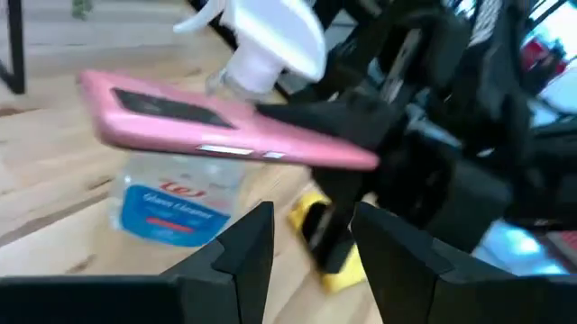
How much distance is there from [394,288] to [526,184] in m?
0.155

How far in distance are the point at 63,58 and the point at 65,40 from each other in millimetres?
38

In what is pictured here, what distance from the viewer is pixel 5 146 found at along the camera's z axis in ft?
0.943

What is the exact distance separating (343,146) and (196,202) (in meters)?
0.158

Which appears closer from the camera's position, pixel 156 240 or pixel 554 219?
pixel 554 219

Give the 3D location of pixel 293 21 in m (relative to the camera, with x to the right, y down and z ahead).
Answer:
(0.001, -0.084, 0.169)

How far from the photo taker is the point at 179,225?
28.3 centimetres

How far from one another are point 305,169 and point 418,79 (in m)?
0.361

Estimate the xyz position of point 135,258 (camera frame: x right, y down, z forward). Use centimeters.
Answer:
(-15.7, 9.5, 29.4)

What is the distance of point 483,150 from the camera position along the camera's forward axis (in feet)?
0.653

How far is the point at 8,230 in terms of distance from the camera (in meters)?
0.251

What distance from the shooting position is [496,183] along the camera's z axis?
6.17 inches

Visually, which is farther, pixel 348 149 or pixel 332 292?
pixel 332 292

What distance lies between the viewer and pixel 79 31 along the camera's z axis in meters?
0.424

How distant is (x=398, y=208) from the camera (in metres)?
0.186

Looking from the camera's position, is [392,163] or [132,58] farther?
[132,58]

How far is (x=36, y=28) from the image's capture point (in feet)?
1.268
